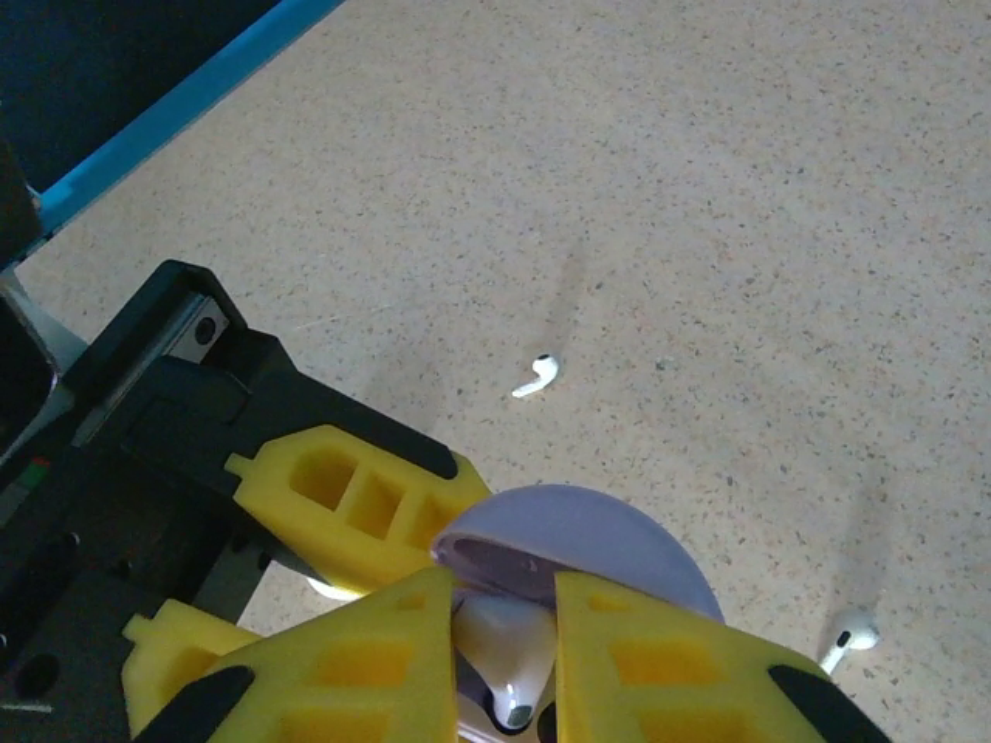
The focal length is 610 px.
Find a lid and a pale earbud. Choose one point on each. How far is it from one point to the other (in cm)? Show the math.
Lid: at (507, 545), depth: about 8.9 cm
Pale earbud: at (852, 630), depth: about 25.4 cm
Gap in the image plane: about 17.0 cm
Depth gap = 25.4 - 8.9 = 16.5 cm
Distance = sqrt(gap in the image plane^2 + depth gap^2) = sqrt(17.0^2 + 16.5^2) = 23.7 cm
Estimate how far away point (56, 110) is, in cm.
53.1
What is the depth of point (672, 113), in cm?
40.8
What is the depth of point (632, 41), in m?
0.446
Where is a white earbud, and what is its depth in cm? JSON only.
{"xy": [504, 635], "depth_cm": 8.7}
